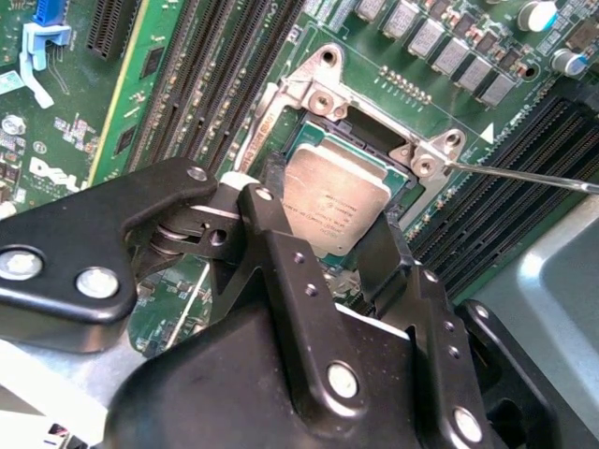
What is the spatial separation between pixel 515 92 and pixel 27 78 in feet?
0.541

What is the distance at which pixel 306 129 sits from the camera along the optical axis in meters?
0.135

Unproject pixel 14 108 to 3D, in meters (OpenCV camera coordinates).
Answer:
(-0.109, -0.044, 0.140)

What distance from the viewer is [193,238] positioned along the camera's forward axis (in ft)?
0.342

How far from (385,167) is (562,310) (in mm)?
90

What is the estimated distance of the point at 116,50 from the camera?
0.122 meters

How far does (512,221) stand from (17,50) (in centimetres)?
19.2

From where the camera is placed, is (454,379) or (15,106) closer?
(454,379)

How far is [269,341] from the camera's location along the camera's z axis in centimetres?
6.7

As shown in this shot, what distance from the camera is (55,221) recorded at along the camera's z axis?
0.065 m

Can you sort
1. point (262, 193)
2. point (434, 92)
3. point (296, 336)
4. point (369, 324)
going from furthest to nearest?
point (434, 92) → point (262, 193) → point (369, 324) → point (296, 336)

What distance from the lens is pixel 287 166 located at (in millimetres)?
138

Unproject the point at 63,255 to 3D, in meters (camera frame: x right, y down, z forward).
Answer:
(-0.039, 0.006, 0.060)

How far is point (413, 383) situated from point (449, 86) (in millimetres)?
102

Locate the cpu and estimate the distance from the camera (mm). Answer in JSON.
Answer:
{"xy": [333, 199], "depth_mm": 142}

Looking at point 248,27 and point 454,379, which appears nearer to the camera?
point 454,379

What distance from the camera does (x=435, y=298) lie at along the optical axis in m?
0.104

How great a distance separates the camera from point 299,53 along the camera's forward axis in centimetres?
12.6
